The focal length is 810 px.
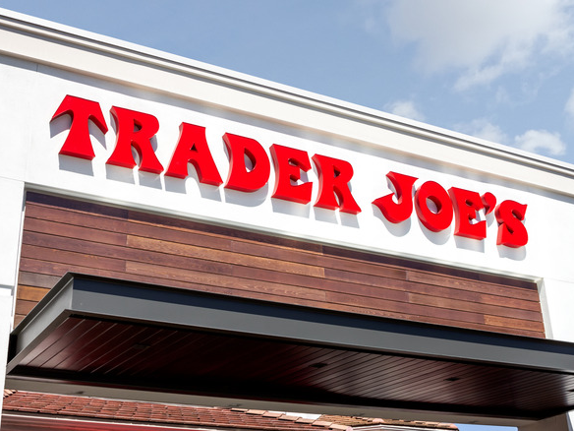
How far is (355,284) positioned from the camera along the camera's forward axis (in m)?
10.6

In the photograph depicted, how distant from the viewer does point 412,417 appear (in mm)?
11435

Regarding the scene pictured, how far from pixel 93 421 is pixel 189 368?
221cm

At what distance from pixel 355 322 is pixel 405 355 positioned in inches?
29.8

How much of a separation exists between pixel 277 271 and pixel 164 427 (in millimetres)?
2679

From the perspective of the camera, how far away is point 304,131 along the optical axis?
1100 cm

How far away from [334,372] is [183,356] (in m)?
1.80

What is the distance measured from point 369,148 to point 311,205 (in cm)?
143

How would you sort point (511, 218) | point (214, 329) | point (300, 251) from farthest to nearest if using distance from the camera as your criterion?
1. point (511, 218)
2. point (300, 251)
3. point (214, 329)

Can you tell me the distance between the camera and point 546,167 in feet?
42.9

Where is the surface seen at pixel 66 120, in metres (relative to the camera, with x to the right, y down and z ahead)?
(-2.53, -1.09, 9.34)

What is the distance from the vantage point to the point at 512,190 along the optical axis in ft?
41.5

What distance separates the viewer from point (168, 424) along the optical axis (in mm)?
10924

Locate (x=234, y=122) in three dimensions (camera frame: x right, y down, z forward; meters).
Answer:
(-0.68, -1.19, 10.48)

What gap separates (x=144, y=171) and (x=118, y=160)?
35 centimetres

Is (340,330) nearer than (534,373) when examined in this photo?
Yes

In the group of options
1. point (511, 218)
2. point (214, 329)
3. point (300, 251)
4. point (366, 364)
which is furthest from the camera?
point (511, 218)

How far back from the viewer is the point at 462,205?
11883 mm

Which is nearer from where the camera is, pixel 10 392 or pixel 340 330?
pixel 340 330

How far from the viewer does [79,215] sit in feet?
29.9

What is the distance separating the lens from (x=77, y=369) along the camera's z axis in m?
8.71

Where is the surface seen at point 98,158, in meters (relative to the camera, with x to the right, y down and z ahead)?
(-2.16, -0.65, 9.36)

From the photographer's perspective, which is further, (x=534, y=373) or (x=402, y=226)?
(x=402, y=226)
